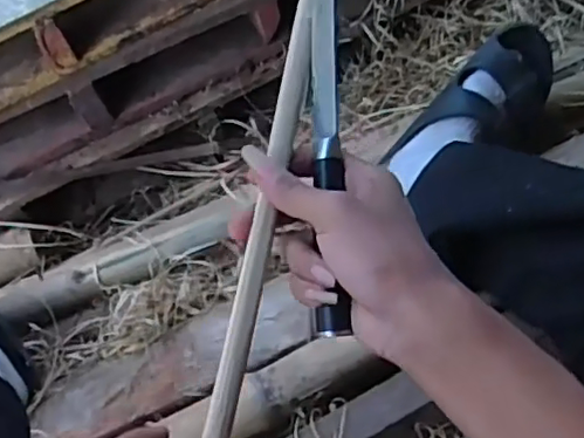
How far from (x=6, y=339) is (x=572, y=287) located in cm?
55.9

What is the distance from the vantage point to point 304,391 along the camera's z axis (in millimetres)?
636

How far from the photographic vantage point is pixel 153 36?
94.9 centimetres

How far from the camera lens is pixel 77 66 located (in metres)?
0.92

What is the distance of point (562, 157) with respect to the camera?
770mm

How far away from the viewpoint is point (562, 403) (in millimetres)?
317

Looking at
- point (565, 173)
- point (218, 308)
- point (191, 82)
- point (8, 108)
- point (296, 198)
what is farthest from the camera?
point (191, 82)

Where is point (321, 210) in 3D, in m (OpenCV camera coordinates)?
(0.015, -0.004, 0.351)

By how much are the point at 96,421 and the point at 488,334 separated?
49.5 centimetres

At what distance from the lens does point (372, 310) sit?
13.46 inches

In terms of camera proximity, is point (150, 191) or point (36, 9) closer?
point (36, 9)

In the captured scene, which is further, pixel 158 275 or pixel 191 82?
pixel 191 82

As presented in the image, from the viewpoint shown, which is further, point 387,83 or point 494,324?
point 387,83

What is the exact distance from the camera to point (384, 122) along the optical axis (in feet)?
3.36

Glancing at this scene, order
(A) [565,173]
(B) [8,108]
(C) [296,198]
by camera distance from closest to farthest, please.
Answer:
(C) [296,198] < (A) [565,173] < (B) [8,108]

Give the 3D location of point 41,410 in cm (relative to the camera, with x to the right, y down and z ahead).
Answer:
(-26.3, 20.1, 73.5)

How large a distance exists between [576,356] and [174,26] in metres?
0.69

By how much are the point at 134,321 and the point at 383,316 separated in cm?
48.3

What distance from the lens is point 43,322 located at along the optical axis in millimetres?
771

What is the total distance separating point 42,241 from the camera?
40.31 inches

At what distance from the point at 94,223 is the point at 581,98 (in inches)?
28.60

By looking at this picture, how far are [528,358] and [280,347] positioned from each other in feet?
1.26

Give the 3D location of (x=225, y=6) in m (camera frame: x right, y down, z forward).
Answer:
(-0.092, -0.292, 0.956)
